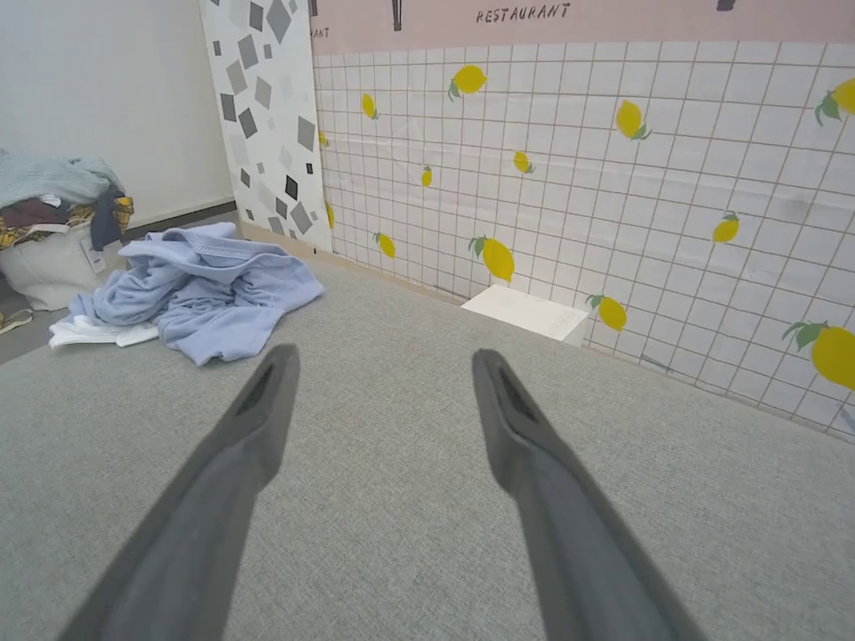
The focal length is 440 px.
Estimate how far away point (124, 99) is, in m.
1.63
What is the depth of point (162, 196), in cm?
188.9
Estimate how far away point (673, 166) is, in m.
0.70
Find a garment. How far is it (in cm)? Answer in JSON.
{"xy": [213, 283], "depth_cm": 44.9}
